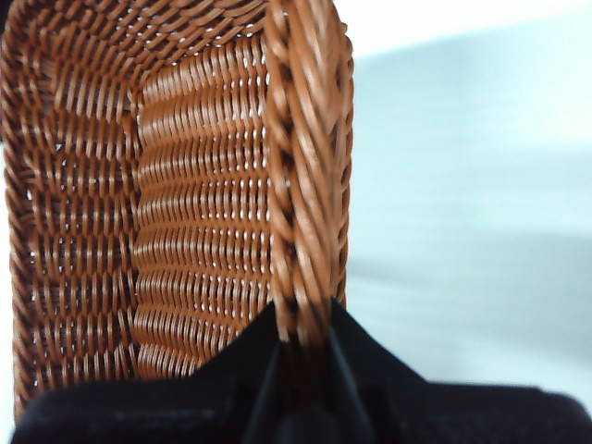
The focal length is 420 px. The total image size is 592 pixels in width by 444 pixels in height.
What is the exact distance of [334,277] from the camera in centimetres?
10.9

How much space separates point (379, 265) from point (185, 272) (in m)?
0.138

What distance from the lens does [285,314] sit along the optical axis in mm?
103

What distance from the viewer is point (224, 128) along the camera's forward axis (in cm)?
21.3

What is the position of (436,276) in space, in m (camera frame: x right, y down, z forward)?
(0.087, 0.036, 0.274)

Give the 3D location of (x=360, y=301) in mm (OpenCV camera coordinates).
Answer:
(41, 58, 297)

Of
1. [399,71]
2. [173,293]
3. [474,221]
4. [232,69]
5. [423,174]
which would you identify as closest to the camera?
[232,69]

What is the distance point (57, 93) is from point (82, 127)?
0.069 feet

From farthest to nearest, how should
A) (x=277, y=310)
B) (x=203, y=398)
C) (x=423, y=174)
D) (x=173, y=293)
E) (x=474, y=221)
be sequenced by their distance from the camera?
1. (x=423, y=174)
2. (x=474, y=221)
3. (x=173, y=293)
4. (x=277, y=310)
5. (x=203, y=398)

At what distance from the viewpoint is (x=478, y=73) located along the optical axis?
11.79 inches

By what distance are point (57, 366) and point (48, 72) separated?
16.0 centimetres

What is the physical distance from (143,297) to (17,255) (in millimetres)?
68

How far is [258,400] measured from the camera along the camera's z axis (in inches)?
3.10

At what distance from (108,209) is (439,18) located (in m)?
0.282

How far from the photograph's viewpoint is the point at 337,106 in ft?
0.348

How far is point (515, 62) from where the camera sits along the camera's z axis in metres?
0.287

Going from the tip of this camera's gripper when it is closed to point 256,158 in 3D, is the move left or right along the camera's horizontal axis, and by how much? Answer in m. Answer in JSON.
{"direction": "left", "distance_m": 0.023}

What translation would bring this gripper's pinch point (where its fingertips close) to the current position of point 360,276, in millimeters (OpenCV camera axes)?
(40, 11, 180)

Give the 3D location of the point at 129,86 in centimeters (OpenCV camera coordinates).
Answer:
(-10.4, -8.1, 25.2)

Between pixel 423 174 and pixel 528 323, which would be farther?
pixel 423 174

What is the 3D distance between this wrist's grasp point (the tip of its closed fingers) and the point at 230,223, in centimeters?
9.6

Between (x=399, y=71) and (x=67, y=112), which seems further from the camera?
(x=399, y=71)

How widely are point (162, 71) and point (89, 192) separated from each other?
8.2cm

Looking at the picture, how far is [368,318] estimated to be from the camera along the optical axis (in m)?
0.291

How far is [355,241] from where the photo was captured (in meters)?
0.312

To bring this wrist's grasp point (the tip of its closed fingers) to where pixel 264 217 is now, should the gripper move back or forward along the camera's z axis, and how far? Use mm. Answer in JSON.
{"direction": "forward", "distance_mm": 69}
